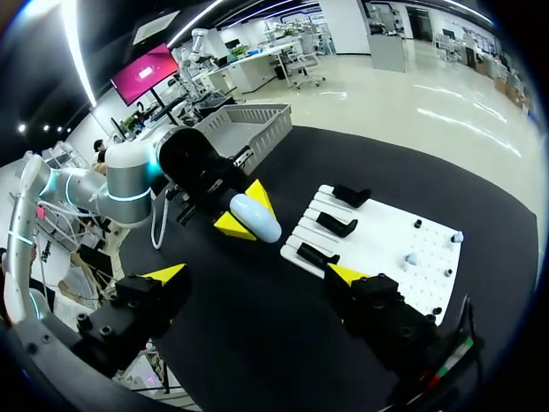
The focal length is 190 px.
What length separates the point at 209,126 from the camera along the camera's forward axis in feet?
2.079

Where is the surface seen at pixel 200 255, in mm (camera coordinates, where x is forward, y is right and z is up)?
(355, -152, -104)

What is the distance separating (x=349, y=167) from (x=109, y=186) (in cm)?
48.7

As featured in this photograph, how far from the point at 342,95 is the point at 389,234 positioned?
2.559 m

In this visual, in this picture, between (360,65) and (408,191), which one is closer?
(408,191)

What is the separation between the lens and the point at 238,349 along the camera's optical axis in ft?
0.737

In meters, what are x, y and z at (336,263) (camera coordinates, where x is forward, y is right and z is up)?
(0.237, 0.085, -0.077)

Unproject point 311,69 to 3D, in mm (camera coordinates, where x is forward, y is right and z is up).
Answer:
(3236, 865, 2973)

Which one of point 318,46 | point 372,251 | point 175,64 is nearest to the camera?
point 372,251

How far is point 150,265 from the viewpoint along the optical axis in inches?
14.96

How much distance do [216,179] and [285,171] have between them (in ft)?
0.729

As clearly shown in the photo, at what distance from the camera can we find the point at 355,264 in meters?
0.249

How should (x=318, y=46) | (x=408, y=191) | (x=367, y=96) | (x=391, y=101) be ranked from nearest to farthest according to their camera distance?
(x=408, y=191) < (x=391, y=101) < (x=367, y=96) < (x=318, y=46)

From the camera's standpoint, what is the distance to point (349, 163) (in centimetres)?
37.1

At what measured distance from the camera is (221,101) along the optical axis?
6.025 feet

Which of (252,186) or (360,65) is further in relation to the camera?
(360,65)

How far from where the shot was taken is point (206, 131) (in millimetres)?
628

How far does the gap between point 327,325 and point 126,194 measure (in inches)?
15.86

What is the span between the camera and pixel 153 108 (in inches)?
67.93

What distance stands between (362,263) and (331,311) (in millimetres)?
84

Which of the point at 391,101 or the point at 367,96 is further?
the point at 367,96

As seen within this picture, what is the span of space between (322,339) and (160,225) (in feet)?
1.606

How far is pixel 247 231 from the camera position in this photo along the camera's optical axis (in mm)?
169
